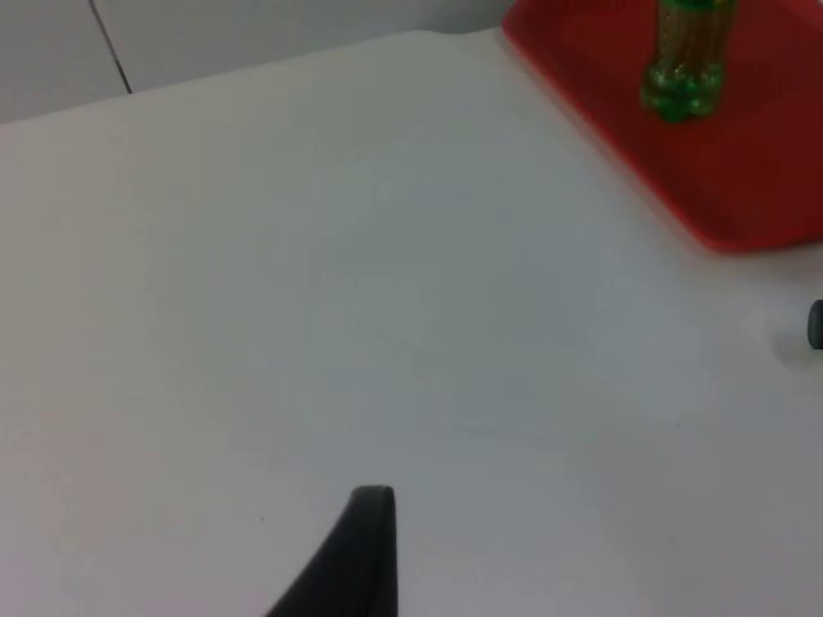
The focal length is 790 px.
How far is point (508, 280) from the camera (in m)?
0.54
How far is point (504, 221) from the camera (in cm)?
57.3
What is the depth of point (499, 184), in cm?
60.1
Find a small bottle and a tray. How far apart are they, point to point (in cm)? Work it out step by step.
Small bottle: at (684, 71), depth ≈ 59.6 cm
Tray: at (738, 174), depth ≈ 57.9 cm
Gap across the image ≈ 8.7 cm
Depth gap = 59.6 − 57.9 = 1.7 cm
Total distance = √(gap across the image² + depth gap²) = √(8.7² + 1.7²) = 8.9 cm
